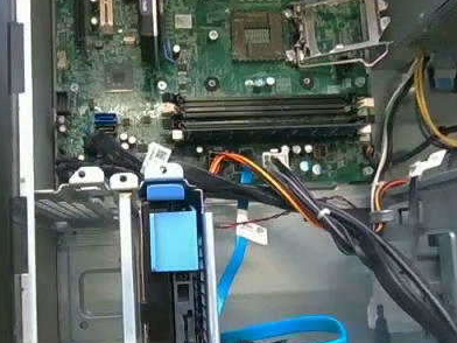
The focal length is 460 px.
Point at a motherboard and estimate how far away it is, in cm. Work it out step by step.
Location: (206, 42)
Edges: (56, 56), (375, 56)
Span in pixels = 375 - 56 = 319 px
True span ≈ 24.3 cm
Depth = focal length × true span / span in pixels = 460 × 24.3 / 319 = 35.0 cm
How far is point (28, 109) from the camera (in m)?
0.196
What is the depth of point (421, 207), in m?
0.298
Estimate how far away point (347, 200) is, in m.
0.366
